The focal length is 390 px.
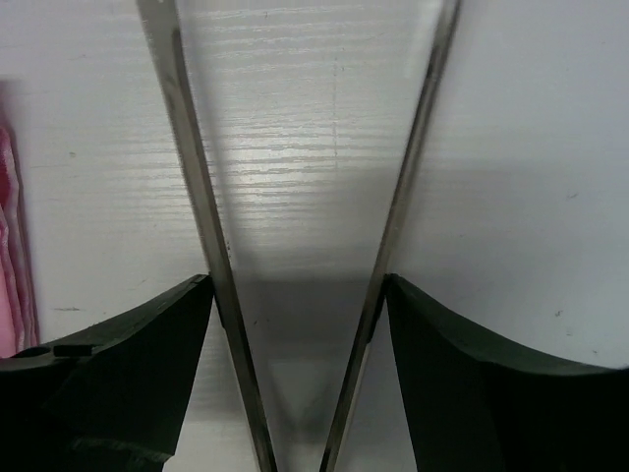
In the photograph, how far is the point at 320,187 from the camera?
152 mm

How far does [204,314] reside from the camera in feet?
0.475

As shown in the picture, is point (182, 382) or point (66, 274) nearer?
point (182, 382)

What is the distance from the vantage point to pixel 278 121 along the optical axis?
5.90 inches

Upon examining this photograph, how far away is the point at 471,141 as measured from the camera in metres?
0.147

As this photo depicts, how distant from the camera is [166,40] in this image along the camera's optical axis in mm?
148

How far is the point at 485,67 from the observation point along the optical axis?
0.471 ft

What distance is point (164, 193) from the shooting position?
156mm

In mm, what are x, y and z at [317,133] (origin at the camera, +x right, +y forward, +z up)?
(1, 150, 42)

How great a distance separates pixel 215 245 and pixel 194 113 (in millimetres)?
53

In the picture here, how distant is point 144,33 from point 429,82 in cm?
11.2

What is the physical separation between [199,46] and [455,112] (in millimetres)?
102

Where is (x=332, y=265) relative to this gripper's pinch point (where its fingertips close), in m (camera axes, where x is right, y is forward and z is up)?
(0.014, 0.007, 0.007)

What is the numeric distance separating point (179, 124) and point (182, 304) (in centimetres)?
7.4

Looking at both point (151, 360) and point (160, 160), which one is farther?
point (160, 160)

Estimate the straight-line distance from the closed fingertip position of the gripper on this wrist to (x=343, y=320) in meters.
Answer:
0.026

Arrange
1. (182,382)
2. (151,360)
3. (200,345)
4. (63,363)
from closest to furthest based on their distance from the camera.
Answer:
(63,363) → (151,360) → (182,382) → (200,345)

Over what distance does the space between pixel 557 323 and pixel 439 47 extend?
118mm

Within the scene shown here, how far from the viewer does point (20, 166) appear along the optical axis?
6.18 inches

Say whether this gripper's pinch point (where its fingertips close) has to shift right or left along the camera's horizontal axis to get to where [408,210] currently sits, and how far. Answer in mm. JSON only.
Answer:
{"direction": "right", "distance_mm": 43}

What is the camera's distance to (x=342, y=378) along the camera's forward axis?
6.38 inches

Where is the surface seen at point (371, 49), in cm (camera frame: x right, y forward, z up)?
(2.2, 14.5, 7.3)

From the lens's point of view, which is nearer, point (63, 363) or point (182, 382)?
point (63, 363)

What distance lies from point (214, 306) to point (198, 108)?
0.080 metres

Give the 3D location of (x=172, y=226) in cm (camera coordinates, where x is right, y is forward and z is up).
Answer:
(-5.8, 15.7, 0.6)

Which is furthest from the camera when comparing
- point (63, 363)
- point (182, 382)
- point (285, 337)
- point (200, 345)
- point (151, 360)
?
point (285, 337)

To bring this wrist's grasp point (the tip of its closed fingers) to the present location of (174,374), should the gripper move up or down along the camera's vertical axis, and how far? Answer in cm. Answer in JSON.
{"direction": "down", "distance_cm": 2.2}
